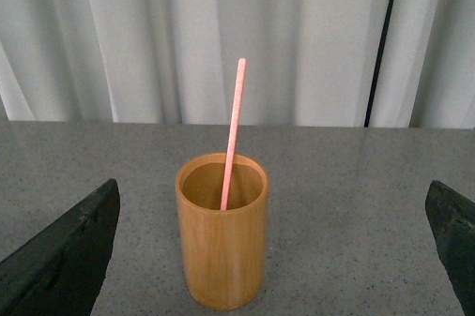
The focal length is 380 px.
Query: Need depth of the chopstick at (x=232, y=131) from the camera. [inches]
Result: The chopstick at (x=232, y=131) sits about 14 inches away.
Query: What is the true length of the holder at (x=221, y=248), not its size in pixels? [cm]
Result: Around 15 centimetres long.
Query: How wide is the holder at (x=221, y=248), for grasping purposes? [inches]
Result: I'd estimate 3 inches.
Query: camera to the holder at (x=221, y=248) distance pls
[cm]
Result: The camera is 31 centimetres from the holder at (x=221, y=248).
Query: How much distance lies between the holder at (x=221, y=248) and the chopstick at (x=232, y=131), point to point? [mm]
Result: They're about 104 millimetres apart.
